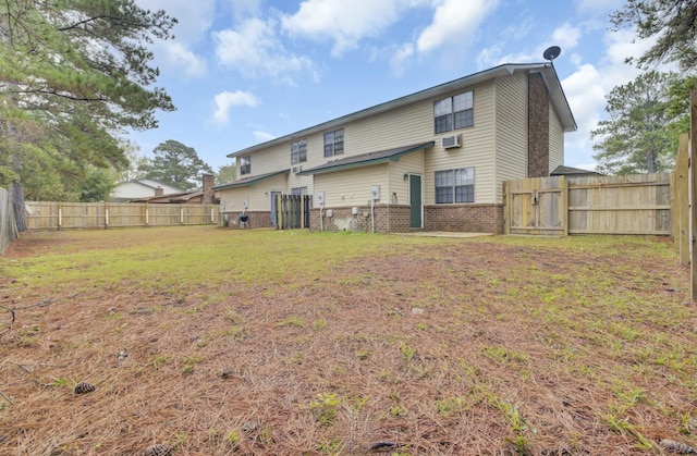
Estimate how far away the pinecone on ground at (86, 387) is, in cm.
184.3
